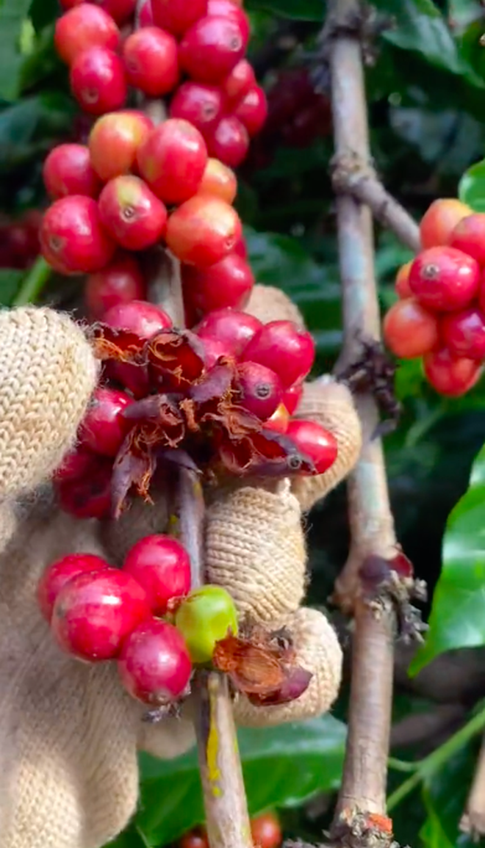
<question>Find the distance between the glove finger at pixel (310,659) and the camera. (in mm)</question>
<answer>About 257 mm.</answer>
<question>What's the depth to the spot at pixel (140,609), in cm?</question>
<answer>About 22.9 cm.</answer>
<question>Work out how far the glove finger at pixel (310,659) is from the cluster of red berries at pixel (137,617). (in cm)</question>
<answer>About 4.2 cm.</answer>
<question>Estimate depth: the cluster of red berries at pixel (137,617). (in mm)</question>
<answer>About 228 mm.</answer>
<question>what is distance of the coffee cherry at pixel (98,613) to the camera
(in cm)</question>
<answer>About 22.3 cm.</answer>
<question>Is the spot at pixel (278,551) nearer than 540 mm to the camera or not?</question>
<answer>Yes.</answer>
